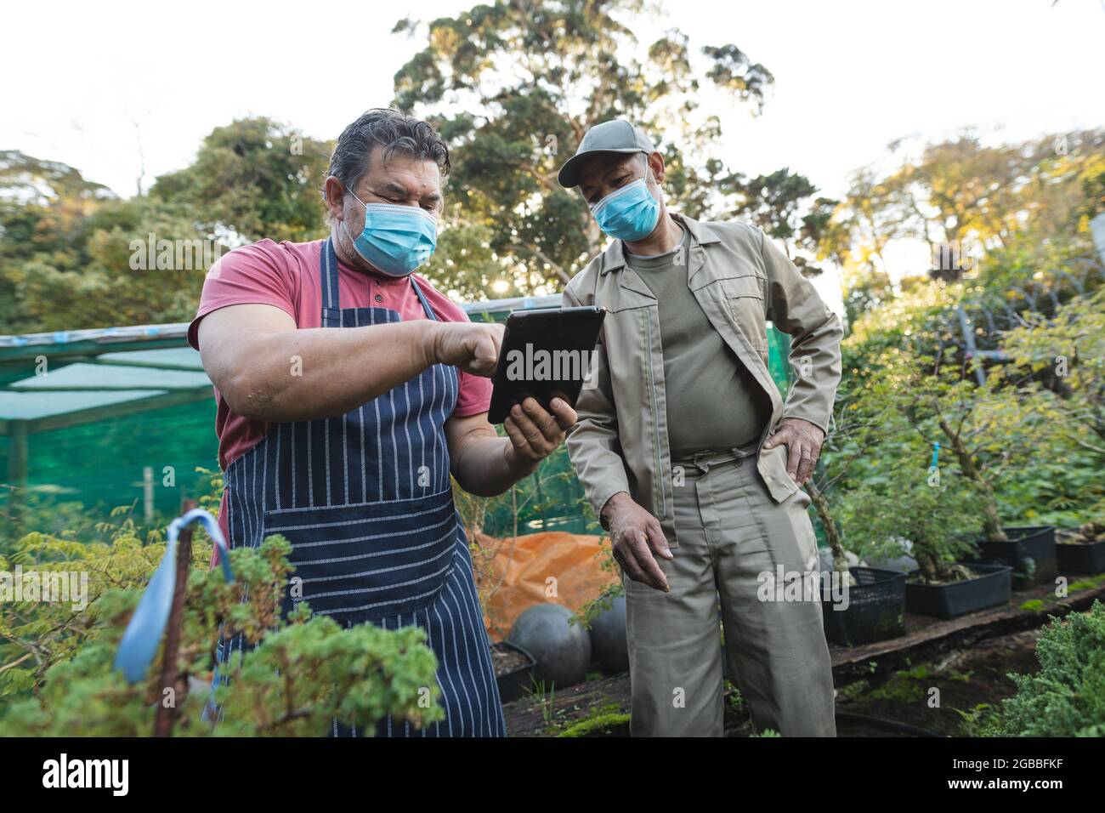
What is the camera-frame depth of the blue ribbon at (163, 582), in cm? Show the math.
Edges: (207, 510), (134, 683)
True span across the view ~ 18.0 cm
Span in pixels = sqrt((207 - 134)**2 + (683 - 510)**2) = 188 px
Focal length ~ 660 px
Depth = focal length * true span / span in pixels = 660 * 18.0 / 188 = 63.2 cm
